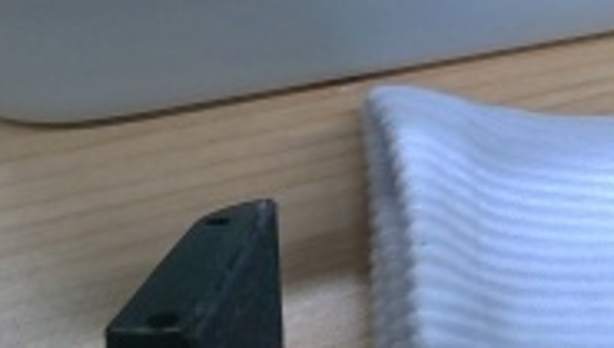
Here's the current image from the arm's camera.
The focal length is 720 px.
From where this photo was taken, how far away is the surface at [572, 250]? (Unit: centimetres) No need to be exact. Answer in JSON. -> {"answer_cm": 20}
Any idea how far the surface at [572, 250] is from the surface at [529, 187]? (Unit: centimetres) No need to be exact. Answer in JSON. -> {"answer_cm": 2}
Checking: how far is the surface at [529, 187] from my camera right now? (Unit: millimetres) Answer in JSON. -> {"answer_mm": 211}
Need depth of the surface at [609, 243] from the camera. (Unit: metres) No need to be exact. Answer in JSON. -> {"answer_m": 0.21}
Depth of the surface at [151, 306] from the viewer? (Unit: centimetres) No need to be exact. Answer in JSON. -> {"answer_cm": 8}
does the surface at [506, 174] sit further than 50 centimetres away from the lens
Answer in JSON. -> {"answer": false}
